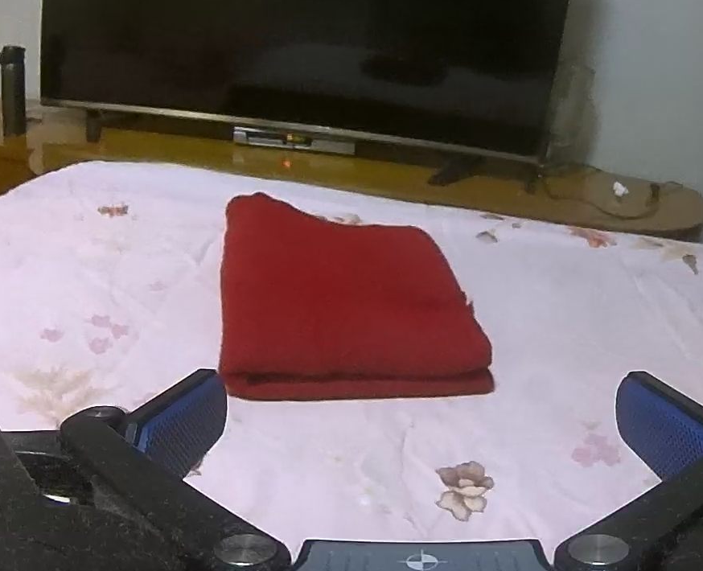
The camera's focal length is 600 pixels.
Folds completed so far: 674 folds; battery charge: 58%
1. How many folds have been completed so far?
674 folds
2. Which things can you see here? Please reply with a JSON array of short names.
["folded red cloth", "floral sheet", "television", "set-top box", "wooden cabinet", "dark bottle", "cable", "gripper"]
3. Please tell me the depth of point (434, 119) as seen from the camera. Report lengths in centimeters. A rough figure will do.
About 124 cm.
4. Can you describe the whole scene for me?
A folded piece of cloth lies on a pale pink sheet with a flower pattern, with the two jaws of a gripper open in front of it. Behind it, a television with a dark screen stands on a wooden cabinet, with a slim box beneath it and a dark bottle off to the left.
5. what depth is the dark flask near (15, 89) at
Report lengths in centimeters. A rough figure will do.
About 118 cm.
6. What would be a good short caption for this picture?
An open gripper faces a neatly folded red cloth on a floral sheet.
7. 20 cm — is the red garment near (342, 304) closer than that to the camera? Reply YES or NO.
NO.
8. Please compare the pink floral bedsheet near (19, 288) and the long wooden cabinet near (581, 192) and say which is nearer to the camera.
The pink floral bedsheet.
